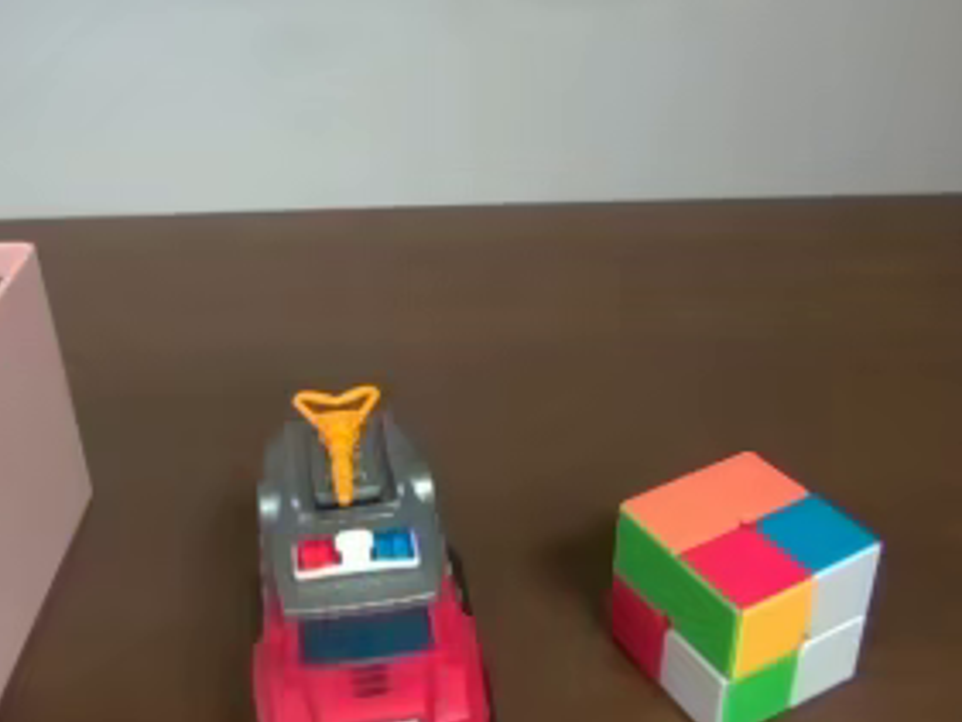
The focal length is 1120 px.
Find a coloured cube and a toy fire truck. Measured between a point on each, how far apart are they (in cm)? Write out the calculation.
Coloured cube: pixel (741, 597), depth ~ 27.7 cm
Toy fire truck: pixel (374, 710), depth ~ 26.0 cm
Gap across the image ~ 9.4 cm
Depth gap = 27.7 - 26.0 = 1.7 cm
Straight-line distance = sqrt(gap across the image**2 + depth gap**2) = sqrt(9.4**2 + 1.7**2) = 9.6 cm
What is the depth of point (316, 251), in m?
0.59
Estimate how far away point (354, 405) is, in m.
0.32
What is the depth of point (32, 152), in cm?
63.6
